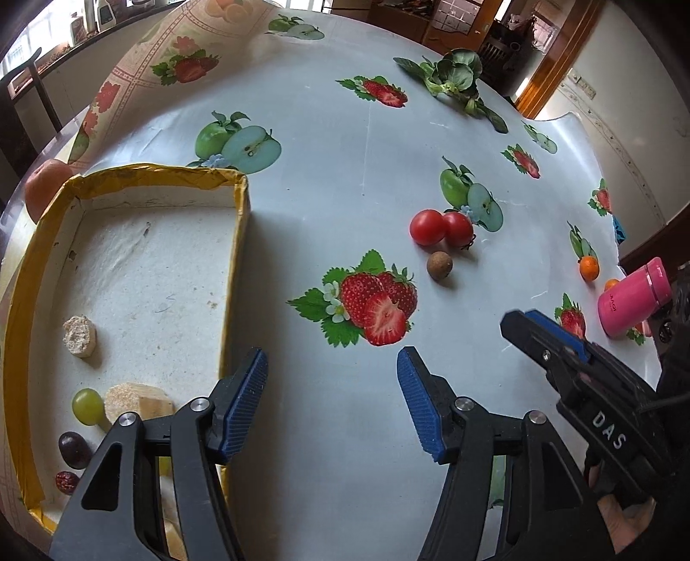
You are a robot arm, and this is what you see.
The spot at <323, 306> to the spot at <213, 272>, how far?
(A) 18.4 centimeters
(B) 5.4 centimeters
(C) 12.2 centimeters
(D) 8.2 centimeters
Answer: D
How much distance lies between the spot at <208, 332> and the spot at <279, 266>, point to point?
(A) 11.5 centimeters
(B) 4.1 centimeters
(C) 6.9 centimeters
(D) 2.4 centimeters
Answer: C
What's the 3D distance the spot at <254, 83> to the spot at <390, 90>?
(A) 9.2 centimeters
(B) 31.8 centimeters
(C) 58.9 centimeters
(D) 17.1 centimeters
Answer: D
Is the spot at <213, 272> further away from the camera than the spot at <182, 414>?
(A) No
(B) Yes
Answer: B
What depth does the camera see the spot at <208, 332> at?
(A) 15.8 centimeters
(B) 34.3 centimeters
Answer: A
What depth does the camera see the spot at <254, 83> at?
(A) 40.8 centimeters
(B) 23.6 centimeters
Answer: B
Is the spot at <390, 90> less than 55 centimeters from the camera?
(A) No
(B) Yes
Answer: B
